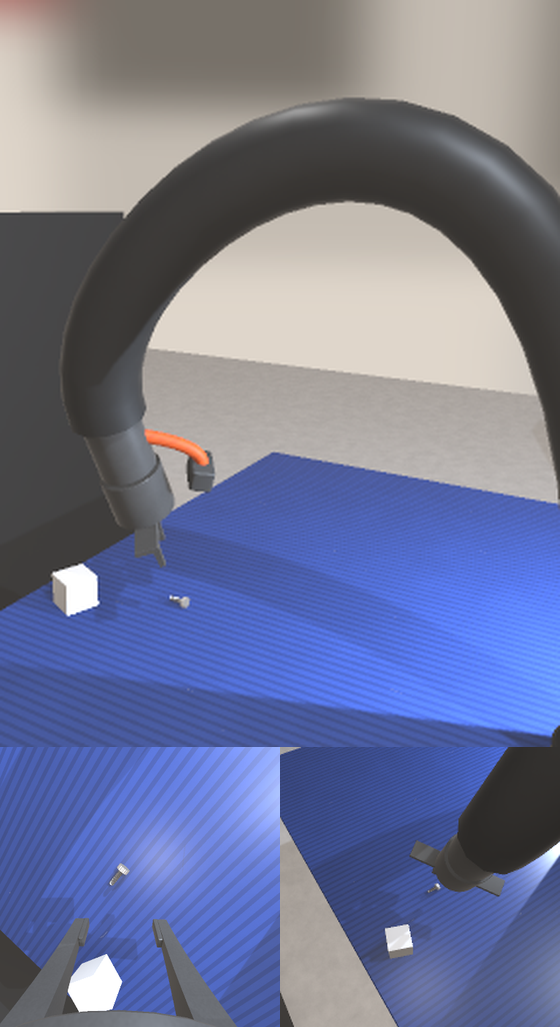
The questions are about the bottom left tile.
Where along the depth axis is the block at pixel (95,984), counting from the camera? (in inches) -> 6.2 inches
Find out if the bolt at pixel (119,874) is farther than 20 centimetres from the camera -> no
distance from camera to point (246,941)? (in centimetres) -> 16.5 centimetres
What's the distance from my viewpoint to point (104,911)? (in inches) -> 7.2 inches
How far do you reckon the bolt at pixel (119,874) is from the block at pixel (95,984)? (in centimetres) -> 10.7 centimetres
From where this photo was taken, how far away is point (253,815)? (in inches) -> 5.8 inches
